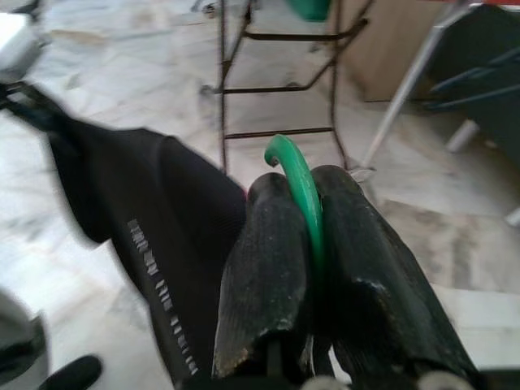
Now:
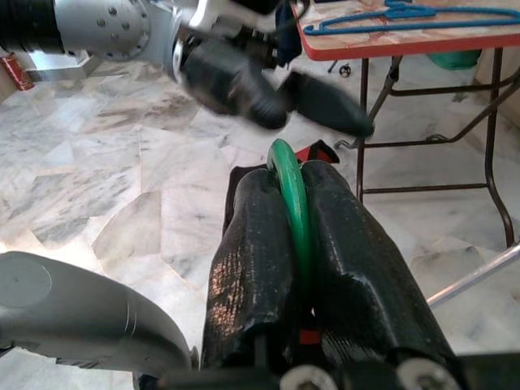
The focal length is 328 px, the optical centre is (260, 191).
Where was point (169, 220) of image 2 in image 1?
[6, 177]
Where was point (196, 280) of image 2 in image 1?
[48, 242]
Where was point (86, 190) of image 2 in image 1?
out of view
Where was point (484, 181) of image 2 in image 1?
[330, 125]
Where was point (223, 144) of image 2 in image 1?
[71, 85]
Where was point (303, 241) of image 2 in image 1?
on the gripper
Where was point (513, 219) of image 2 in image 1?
[350, 157]
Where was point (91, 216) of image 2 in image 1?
out of view
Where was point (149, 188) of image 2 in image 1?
out of view
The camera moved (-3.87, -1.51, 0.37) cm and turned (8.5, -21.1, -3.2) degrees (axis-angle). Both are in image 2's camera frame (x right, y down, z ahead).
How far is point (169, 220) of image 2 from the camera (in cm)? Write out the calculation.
Same point in image 1: (6, 177)
Lens distortion: small
With the camera's turn undone = (6, 177) rotated by (-8.5, 21.1, 3.2) degrees = (161, 216)
Disparity in x = 161 - 169 = -8 px, too small to triangulate
Depth by eye ≈ 123.1 cm
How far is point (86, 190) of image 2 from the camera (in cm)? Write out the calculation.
Same point in image 1: out of view, so can't triangulate
Depth by eye ≈ 140.8 cm
